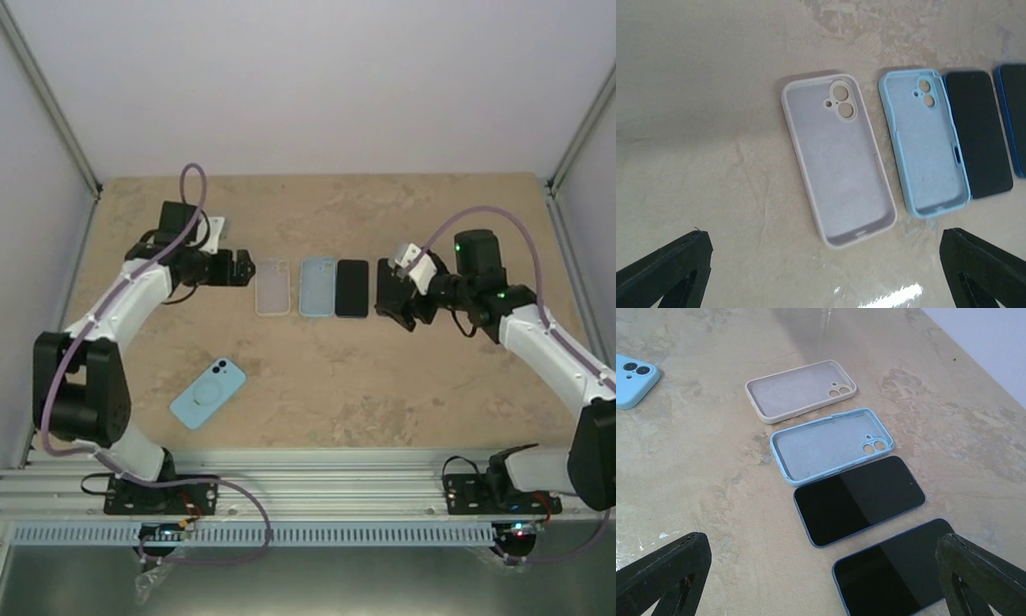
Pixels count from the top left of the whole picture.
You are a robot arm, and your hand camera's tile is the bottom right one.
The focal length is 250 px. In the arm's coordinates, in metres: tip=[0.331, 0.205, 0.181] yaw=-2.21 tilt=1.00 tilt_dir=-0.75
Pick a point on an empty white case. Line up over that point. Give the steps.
Empty white case: pixel (799, 390)
Spot straight below the gripper: (793, 583)
Error right in the picture ≈ -0.007 m, ignoring height (the point only appears right of the landing spot because of the viewpoint)
Error up in the picture ≈ 0.251 m
Picture right, in the arm's axes = (cos(yaw), sin(yaw)) = (cos(-2.21), sin(-2.21)) = (-0.597, -0.803)
Picture up, in the arm's axes = (-sin(yaw), cos(yaw)) = (0.803, -0.597)
Move = error right · picture right + error up · picture up = -0.007 · (-0.597, -0.803) + 0.251 · (0.803, -0.597) = (0.206, -0.144) m
Target = tip + move = (0.331, 0.205) + (0.206, -0.144) = (0.537, 0.061) m
Distance to move = √(0.206² + (-0.144)²) = 0.251 m
Lined up before the move (within 0.02 m)? 0.251 ≥ 0.02, so no
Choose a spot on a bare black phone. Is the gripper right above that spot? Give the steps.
Bare black phone: pixel (858, 499)
Spot straight below the gripper: (793, 583)
Error right in the picture ≈ 0.068 m
Error up in the picture ≈ 0.087 m
Picture right, in the arm's axes = (cos(yaw), sin(yaw)) = (cos(-2.21), sin(-2.21)) = (-0.597, -0.803)
Picture up, in the arm's axes = (-sin(yaw), cos(yaw)) = (0.803, -0.597)
Move = error right · picture right + error up · picture up = 0.068 · (-0.597, -0.803) + 0.087 · (0.803, -0.597) = (0.029, -0.107) m
Target = tip + move = (0.331, 0.205) + (0.029, -0.107) = (0.360, 0.098) m
Distance to move = √(0.029² + (-0.107)²) = 0.111 m
Lined up (within 0.02 m)? 0.111 ≥ 0.02, so no
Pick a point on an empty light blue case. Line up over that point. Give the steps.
Empty light blue case: pixel (830, 444)
Spot straight below the gripper: (793, 583)
Error right in the picture ≈ 0.037 m
Error up in the picture ≈ 0.161 m
Picture right, in the arm's axes = (cos(yaw), sin(yaw)) = (cos(-2.21), sin(-2.21)) = (-0.597, -0.803)
Picture up, in the arm's axes = (-sin(yaw), cos(yaw)) = (0.803, -0.597)
Move = error right · picture right + error up · picture up = 0.037 · (-0.597, -0.803) + 0.161 · (0.803, -0.597) = (0.107, -0.126) m
Target = tip + move = (0.331, 0.205) + (0.107, -0.126) = (0.438, 0.079) m
Distance to move = √(0.107² + (-0.126)²) = 0.165 m
Lined up before the move (within 0.02 m)? 0.165 ≥ 0.02, so no
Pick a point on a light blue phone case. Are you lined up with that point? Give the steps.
Light blue phone case: pixel (632, 371)
Spot straight below the gripper: (793, 583)
Error right in the picture ≈ -0.227 m
Error up in the picture ≈ 0.243 m
Picture right, in the arm's axes = (cos(yaw), sin(yaw)) = (cos(-2.21), sin(-2.21)) = (-0.597, -0.803)
Picture up, in the arm's axes = (-sin(yaw), cos(yaw)) = (0.803, -0.597)
Move = error right · picture right + error up · picture up = -0.227 · (-0.597, -0.803) + 0.243 · (0.803, -0.597) = (0.331, 0.037) m
Target = tip + move = (0.331, 0.205) + (0.331, 0.037) = (0.662, 0.242) m
Distance to move = √(0.331² + 0.037²) = 0.333 m
Lined up (within 0.02 m)? 0.333 ≥ 0.02, so no
